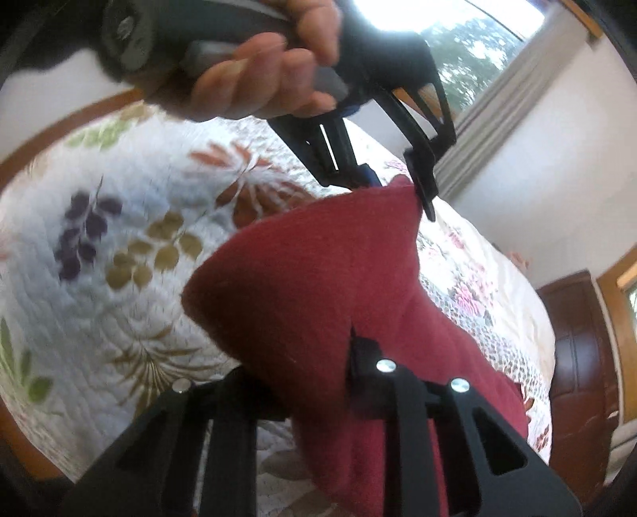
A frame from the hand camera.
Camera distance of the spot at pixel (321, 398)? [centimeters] 7 cm
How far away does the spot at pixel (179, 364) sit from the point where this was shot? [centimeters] 17 cm
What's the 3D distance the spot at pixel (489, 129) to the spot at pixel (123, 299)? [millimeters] 1860 mm
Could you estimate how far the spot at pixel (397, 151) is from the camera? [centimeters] 170 cm
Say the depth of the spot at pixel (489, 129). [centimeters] 114 cm
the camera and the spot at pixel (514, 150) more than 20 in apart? yes
